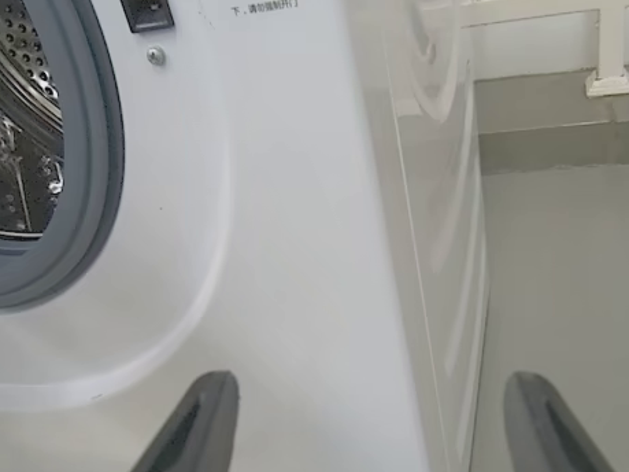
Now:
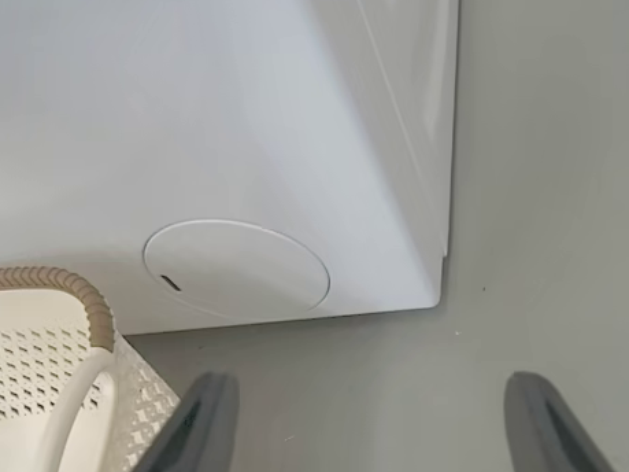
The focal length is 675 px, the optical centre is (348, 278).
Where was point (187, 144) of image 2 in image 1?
[306, 447]
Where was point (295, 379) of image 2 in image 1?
out of view
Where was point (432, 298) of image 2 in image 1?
out of view
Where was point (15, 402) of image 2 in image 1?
out of view
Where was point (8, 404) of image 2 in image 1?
out of view
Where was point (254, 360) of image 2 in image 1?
out of view
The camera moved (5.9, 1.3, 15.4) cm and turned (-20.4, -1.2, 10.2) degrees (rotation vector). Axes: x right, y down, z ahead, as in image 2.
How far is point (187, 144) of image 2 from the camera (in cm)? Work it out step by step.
In image 1: (306, 447)
Lens distortion: small
With the camera's turn undone = (306, 447) rotated by (20.4, 1.2, -10.2) degrees = (330, 208)
Shift in x = 330 − 187 = 143 px
Pixels from centre = 330 − 348 = -18 px
Depth = (focal length × move right − pixels from centre × move ahead) ÷ shift = (675 × 5.9 − (-18) × 15.4) ÷ 143 = (3982.5 − (-277.2)) ÷ 143 = 4259.7 ÷ 143 = 29.8 cm
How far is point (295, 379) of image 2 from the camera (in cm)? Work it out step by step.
In image 1: out of view, so can't triangulate
Depth by eye ≈ 43.6 cm
